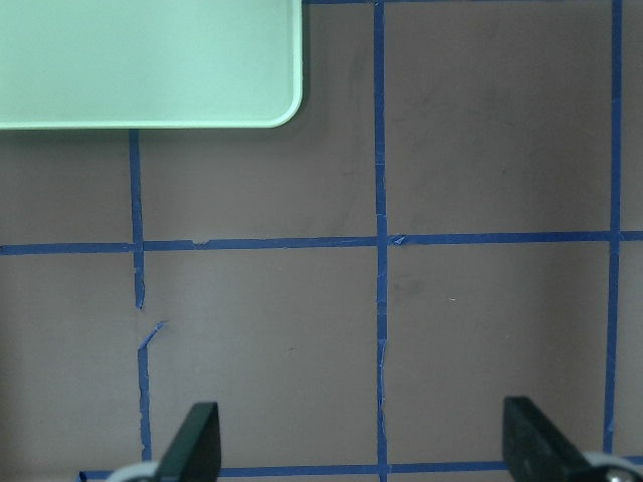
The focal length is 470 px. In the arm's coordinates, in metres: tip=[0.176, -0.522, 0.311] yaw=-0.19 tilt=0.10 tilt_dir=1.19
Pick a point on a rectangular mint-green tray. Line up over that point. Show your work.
Rectangular mint-green tray: at (85, 62)
Where the gripper would land: (332, 299)
Offset right in the picture ≈ -0.233 m
Offset up in the picture ≈ 0.235 m
Picture right, in the arm's axes = (cos(yaw), sin(yaw)) = (cos(-0.19), sin(-0.19)) = (0.982, -0.189)
Picture up, in the arm's axes = (-sin(yaw), cos(yaw)) = (0.189, 0.982)
Move = offset right × picture right + offset up × picture up = -0.233 × (0.982, -0.189) + 0.235 × (0.189, 0.982) = (-0.184, 0.275) m
Goal = tip + move = (0.176, -0.522) + (-0.184, 0.275) = (-0.008, -0.247) m
Distance to move = √((-0.184)² + 0.275²) = 0.331 m
Lined up already (within 0.02 m)? 0.331 ≥ 0.02, so no
